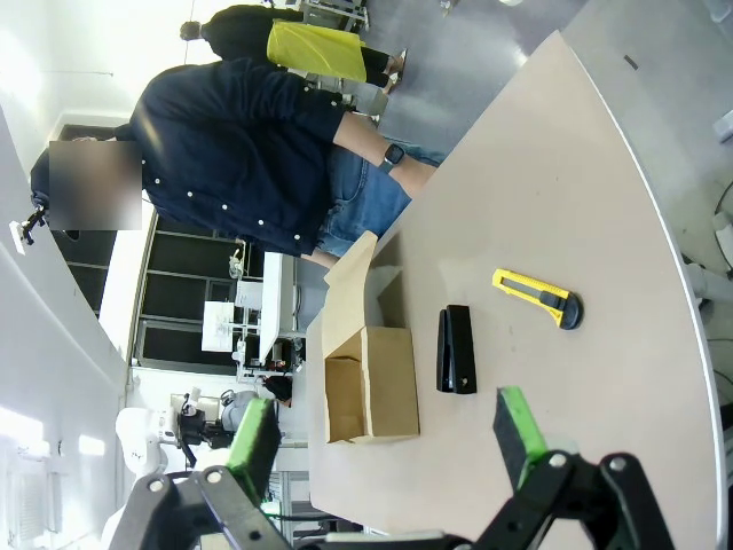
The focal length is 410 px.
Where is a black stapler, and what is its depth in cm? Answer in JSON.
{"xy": [456, 366], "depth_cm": 52.1}
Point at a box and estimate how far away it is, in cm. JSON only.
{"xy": [370, 367], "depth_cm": 64.3}
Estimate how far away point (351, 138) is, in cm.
79.8
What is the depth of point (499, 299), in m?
0.499
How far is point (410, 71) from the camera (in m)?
2.836
